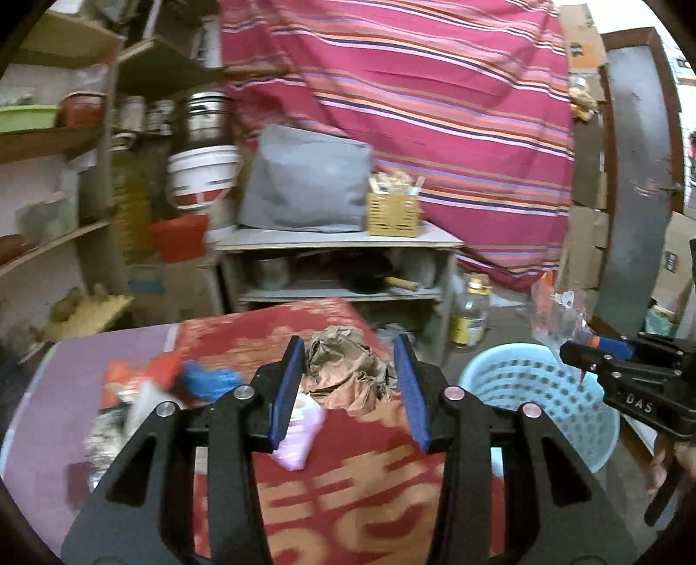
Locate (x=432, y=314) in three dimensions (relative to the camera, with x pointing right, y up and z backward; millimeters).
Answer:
(319, -144, -978)

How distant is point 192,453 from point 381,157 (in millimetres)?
1116

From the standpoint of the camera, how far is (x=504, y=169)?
104.1 centimetres

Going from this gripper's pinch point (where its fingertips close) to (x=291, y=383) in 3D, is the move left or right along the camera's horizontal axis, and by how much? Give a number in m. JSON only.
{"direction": "left", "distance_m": 0.021}

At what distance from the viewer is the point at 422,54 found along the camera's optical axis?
82.2cm

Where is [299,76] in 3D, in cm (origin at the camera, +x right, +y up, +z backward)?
(-20.6, 85.3, -89.7)

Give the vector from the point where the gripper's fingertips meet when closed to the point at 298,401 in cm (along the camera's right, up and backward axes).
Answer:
(-5.4, -10.4, -14.2)

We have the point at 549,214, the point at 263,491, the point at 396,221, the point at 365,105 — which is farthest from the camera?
the point at 549,214

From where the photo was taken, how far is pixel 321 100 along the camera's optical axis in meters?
0.954

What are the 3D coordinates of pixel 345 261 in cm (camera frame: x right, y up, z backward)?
(-1.0, 5.7, -102.1)

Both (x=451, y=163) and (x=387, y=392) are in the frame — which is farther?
(x=451, y=163)

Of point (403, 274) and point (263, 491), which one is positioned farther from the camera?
point (403, 274)

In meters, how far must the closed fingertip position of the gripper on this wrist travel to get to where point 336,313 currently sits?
0.365

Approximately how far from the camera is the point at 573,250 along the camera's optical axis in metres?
1.197

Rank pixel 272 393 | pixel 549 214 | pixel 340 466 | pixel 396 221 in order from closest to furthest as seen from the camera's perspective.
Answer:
pixel 272 393 → pixel 340 466 → pixel 396 221 → pixel 549 214

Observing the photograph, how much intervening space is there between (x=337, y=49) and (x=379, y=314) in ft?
3.812

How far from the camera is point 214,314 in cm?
70.1

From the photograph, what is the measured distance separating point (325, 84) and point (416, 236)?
748 mm

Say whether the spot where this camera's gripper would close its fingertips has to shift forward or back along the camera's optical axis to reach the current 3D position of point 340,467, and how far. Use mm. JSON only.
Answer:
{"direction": "forward", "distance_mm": 83}

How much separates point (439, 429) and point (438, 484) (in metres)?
0.200

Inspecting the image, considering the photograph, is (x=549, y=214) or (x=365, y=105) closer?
(x=365, y=105)

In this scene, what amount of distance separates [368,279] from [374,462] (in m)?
0.675

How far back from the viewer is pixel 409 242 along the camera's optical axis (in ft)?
2.533

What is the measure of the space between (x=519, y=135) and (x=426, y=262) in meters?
0.870

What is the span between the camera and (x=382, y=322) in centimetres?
106.9

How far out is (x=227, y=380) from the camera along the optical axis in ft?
0.917

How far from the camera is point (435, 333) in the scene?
37.65 inches
